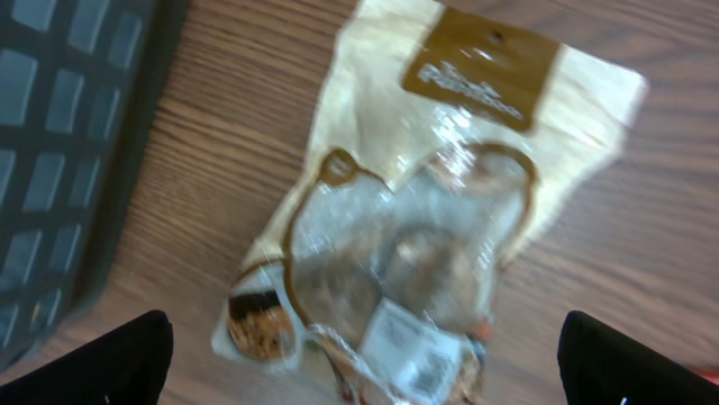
Query: What depth would a depth sensor at the camera report for the white printed label at column 410, row 344? (Unit: inches)
Result: 7.3
Query: how far is point column 115, row 176 from the white printed label at column 410, row 344 in real life
(Unit: inches)
Result: 7.4
Query: For this image, is point column 89, row 63 less than 10 in away from the camera? Return a boolean.
Result: True
Query: Depth of point column 511, row 96 from the viewer? (Unit: inches)
Result: 8.0
